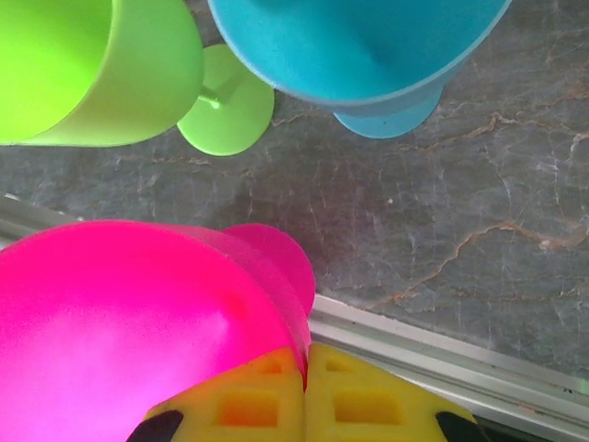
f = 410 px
Tell me how far into the scene the point at (458,4) sits, measured from the camera. [cm] Digits only.
Answer:
14.4
What's the 3D distance the point at (579,352) to the point at (532,413) in cm? Digits only.
Answer:
5.2
Checking: how far is the point at (579,352) from my camera right now in cm? Digits only.
Answer:
24.8
The point at (532,413) — depth in cm? Digits only.
Answer:
26.5
Distance of the point at (441,346) from the lens in cm? Digits only.
Answer:
26.9
